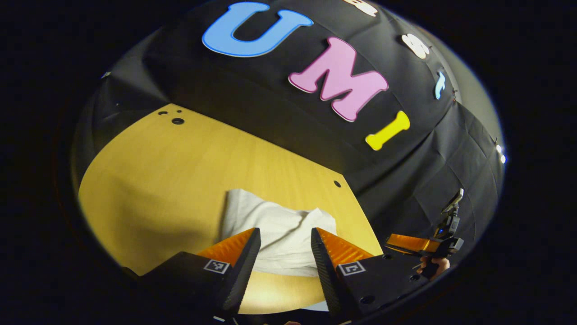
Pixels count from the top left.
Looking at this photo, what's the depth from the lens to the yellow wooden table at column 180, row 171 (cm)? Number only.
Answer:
30.9
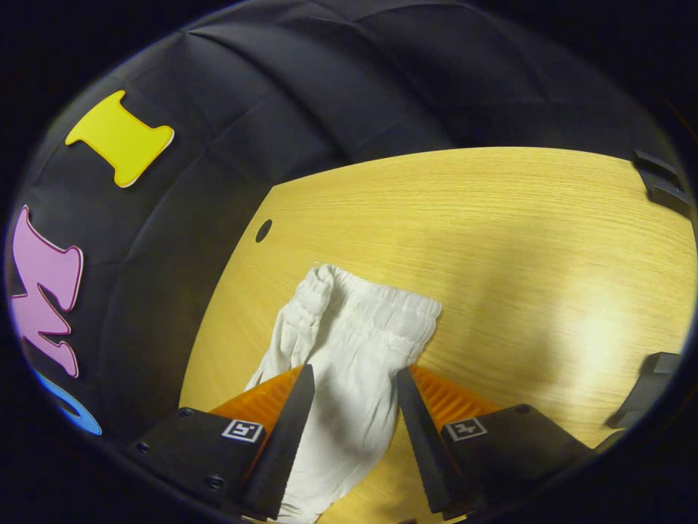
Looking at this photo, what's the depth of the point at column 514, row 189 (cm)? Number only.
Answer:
13.0
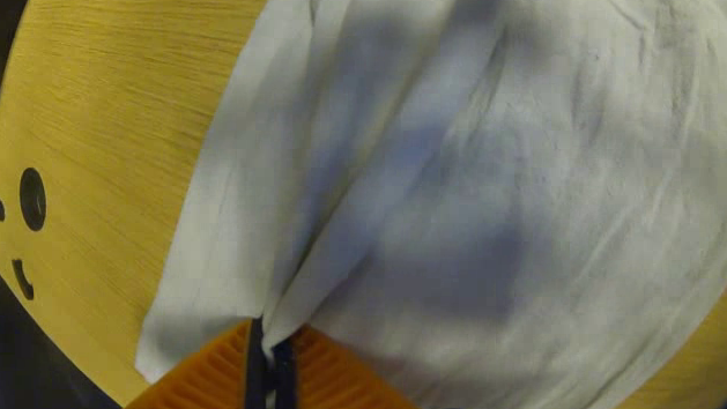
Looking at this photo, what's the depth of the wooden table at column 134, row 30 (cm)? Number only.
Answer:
14.8
